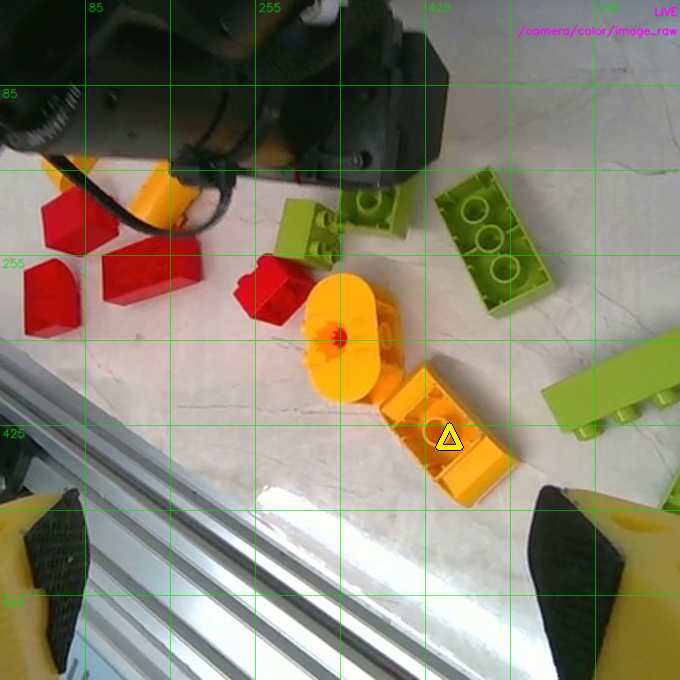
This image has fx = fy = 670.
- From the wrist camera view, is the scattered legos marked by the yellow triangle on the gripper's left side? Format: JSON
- {"result": false}
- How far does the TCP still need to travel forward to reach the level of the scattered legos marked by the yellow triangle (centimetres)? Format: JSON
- {"result_cm": 16.7}
